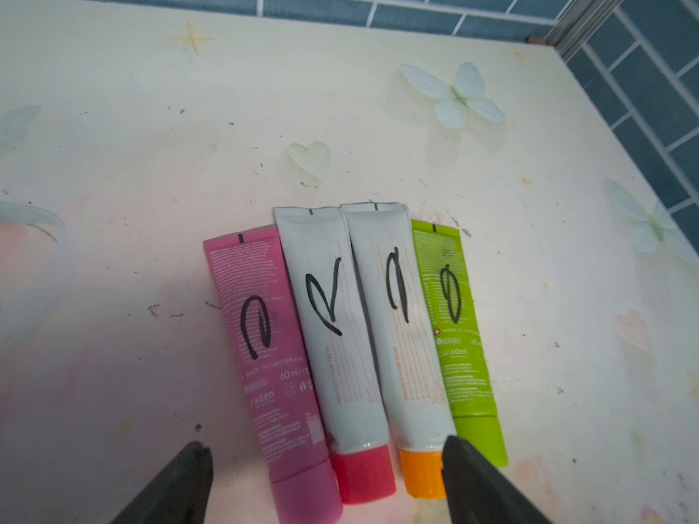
> Within 3 cm, is the end effector aimed at the red cap at (364, 475)? (Y/N)
N
> What is the remaining forward travel for the fingers to reach the orange cap at (423, 475)? Answer in a sentence.
The fingertips would come level with the orange cap at (423, 475) after a forward move of 2.6 cm.
> How far does the hand have to reach forward to get level with the red cap at (364, 475)? Answer in a sentence.
Depth-wise, along the approach, the red cap at (364, 475) lies in front of the fingers by 2.1 cm.
> For the orange cap at (423, 475), give the up-or-down offset from the gripper's boresight in the wrist image. Answer in a sentence.
The up/down offset of the orange cap at (423, 475) from the tool axis, in the end effector's frame, is 5.9 cm down.
